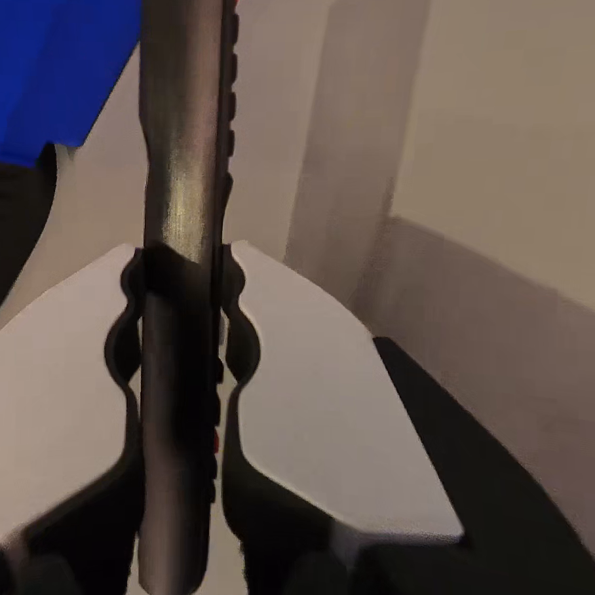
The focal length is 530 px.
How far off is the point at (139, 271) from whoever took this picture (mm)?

117mm

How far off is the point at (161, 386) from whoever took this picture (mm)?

128mm

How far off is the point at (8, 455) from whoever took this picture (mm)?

67mm

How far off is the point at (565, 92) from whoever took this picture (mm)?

150mm

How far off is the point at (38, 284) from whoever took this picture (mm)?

347mm

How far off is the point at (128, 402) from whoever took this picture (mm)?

78mm

